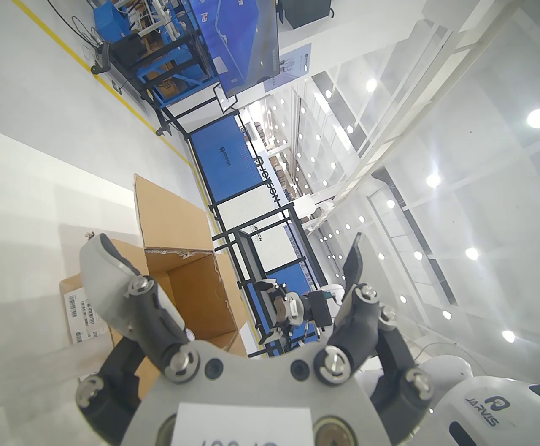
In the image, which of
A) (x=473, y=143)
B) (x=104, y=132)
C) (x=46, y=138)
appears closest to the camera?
(x=46, y=138)

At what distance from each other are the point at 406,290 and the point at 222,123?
620.9cm

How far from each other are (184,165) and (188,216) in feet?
9.887

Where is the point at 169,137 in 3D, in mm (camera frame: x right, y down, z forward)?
(-1326, -1341, 2988)

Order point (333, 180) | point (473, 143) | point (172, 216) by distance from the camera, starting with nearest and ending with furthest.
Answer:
point (172, 216) → point (473, 143) → point (333, 180)

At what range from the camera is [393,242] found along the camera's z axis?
5.479m

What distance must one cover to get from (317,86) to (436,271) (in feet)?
17.103

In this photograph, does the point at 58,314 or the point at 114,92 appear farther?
the point at 114,92

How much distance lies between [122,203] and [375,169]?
238.61 inches

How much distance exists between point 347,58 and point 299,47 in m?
1.114

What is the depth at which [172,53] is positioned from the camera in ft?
7.725

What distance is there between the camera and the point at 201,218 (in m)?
0.559

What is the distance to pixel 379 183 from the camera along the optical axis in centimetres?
543.5

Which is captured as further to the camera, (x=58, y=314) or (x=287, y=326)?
(x=287, y=326)

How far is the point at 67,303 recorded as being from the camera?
28.7 centimetres

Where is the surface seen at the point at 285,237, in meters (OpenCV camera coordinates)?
(0.441, 0.168, 3.260)

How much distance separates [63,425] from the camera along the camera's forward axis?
0.205 m

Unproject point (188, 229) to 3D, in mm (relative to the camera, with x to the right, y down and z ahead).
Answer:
(-158, 5, 461)

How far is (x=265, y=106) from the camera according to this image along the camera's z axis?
4827 millimetres

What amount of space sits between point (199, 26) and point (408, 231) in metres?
5.809

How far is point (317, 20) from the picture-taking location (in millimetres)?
2885

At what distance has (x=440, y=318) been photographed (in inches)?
188.62

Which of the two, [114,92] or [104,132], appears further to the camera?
[114,92]
